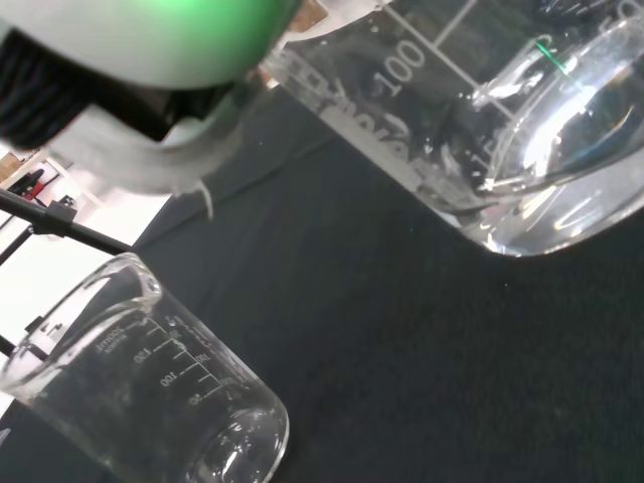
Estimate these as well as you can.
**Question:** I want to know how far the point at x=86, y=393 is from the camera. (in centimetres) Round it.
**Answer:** 21 cm, roughly.

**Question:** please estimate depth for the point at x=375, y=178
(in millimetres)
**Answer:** About 402 mm from the camera.

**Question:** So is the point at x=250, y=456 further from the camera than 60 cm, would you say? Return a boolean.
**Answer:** False

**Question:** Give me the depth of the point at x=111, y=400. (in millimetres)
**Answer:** About 216 mm.

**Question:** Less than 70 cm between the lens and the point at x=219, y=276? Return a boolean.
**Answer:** True

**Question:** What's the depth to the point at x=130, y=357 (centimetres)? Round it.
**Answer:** Around 22 cm.

